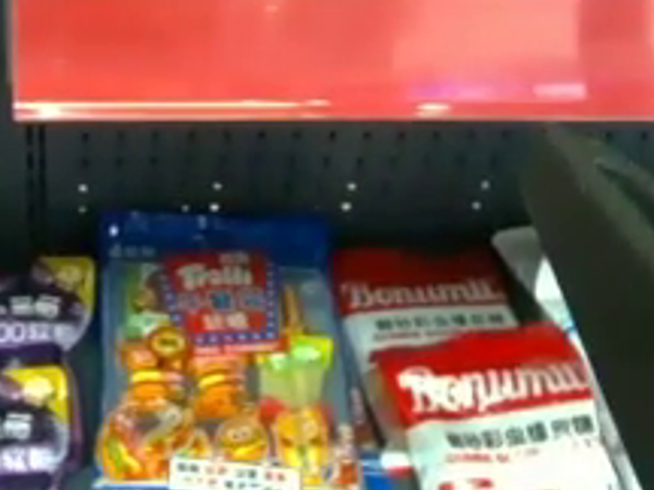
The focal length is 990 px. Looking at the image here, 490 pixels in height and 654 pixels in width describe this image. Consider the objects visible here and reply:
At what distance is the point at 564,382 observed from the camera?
2.165ft

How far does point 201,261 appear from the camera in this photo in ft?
2.218

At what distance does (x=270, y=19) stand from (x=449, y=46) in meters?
0.047

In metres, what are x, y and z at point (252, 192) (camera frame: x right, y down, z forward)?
(-0.053, -0.038, 0.719)

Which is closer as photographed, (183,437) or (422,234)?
(183,437)

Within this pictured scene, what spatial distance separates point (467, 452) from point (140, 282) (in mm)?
224

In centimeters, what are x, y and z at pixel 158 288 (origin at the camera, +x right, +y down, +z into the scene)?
(-11.0, 3.0, 65.3)

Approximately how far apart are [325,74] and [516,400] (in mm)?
421

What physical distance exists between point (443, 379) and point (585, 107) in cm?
38.2

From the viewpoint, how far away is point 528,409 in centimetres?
64.6

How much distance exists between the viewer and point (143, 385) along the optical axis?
23.86 inches

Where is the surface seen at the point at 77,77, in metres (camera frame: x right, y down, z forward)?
(-0.064, -0.044, 0.251)

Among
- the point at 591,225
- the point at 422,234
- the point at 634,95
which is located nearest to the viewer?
the point at 591,225

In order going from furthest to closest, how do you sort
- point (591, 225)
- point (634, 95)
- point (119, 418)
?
point (119, 418)
point (634, 95)
point (591, 225)

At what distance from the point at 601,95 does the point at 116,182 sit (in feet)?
1.497

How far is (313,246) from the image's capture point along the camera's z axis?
71.1cm

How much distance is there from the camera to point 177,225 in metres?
0.689

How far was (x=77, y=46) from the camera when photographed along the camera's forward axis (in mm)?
249

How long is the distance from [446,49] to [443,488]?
39.8 cm

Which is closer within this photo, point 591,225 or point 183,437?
point 591,225

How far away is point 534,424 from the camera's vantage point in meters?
0.641

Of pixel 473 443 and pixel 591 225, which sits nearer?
pixel 591 225

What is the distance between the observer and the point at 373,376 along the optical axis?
65.1 cm
